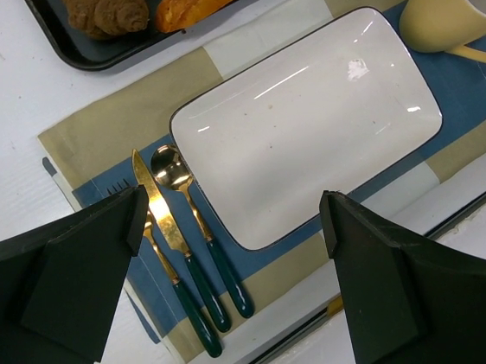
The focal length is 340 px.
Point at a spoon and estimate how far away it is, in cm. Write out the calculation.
Location: (169, 169)
Endpoints: (158, 149), (248, 316)
Size in the image = √((248 - 158)² + (316 - 149)²) = 190 px
Actual size ≈ 18.5 cm
Depth = focal length · actual size / size in the image = 340 · 18.5 / 190 = 33.1 cm
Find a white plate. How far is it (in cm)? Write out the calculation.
Location: (317, 118)
Endpoints: (202, 189), (415, 64)
Size in the image = √((415 - 202)² + (189 - 64)²) = 247 px
Actual size ≈ 25.0 cm
Depth = focal length · actual size / size in the image = 340 · 25.0 / 247 = 34.4 cm
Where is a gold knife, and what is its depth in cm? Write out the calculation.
Location: (160, 208)
Endpoints: (131, 158), (226, 330)
Size in the image = √((226 - 131)² + (330 - 158)²) = 196 px
Actual size ≈ 19.0 cm
Depth = focal length · actual size / size in the image = 340 · 19.0 / 196 = 33.0 cm
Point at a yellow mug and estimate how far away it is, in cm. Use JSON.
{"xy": [465, 9], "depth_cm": 28.2}
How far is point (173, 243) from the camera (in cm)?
32.8
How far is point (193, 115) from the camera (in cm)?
32.3
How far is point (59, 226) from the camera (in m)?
0.098
